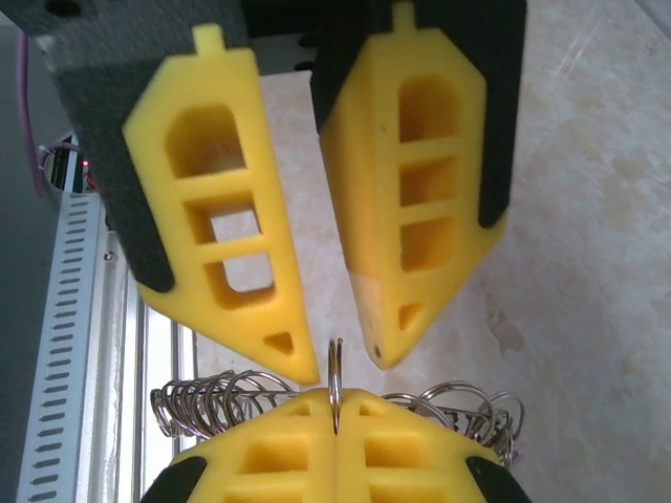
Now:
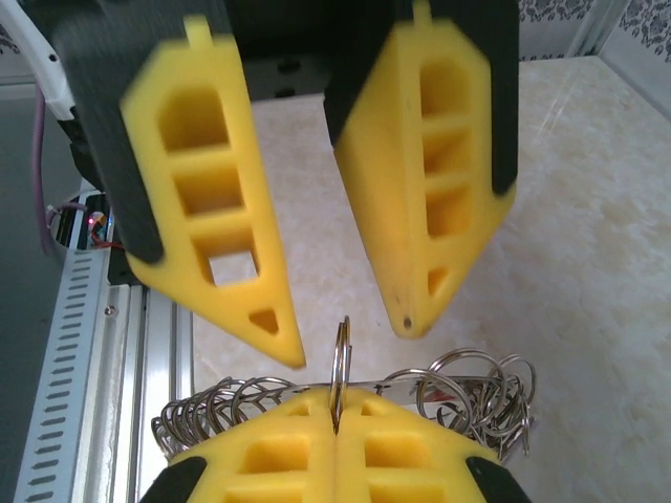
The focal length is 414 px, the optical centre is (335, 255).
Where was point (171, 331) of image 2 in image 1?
hidden
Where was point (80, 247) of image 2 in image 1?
[75, 190]
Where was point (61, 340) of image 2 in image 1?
[61, 284]
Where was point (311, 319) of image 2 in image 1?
[312, 268]
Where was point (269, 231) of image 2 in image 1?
moved
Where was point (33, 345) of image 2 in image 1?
[33, 289]
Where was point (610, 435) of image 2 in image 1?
[600, 387]
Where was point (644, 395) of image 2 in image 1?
[636, 350]
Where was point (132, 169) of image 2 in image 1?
moved
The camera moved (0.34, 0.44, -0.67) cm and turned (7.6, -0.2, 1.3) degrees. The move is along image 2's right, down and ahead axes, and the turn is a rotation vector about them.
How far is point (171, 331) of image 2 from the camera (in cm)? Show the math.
Same point in image 1: hidden, so can't triangulate
Depth by eye: about 38.7 cm
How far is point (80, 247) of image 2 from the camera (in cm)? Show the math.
Same point in image 1: (75, 190)
Lens distortion: small
Without the rotation = (75, 190) rotated by (-7.6, 0.2, -1.3) degrees = (79, 251)
Parallax in y = 251 - 247 = 4 px, too small to triangulate
Depth by eye: about 43.6 cm
